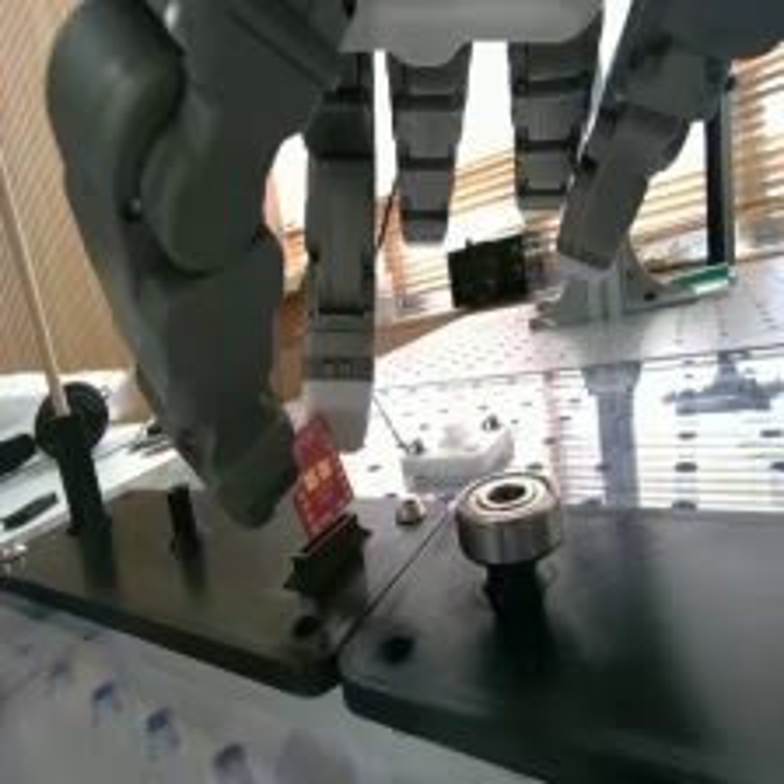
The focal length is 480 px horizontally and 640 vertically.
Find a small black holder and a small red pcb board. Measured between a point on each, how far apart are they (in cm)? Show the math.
Small black holder: at (337, 554), depth ≈ 13.7 cm
Small red pcb board: at (323, 509), depth ≈ 13.6 cm
Difference in the image plane ≈ 1.1 cm
Depth difference = 13.7 − 13.6 = 0.1 cm
Distance = √(difference in the image plane² + depth difference²) = √(1.1² + 0.1²) = 1.1 cm
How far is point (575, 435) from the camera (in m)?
0.204
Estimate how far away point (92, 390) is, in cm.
84.4
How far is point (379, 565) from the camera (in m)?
0.132
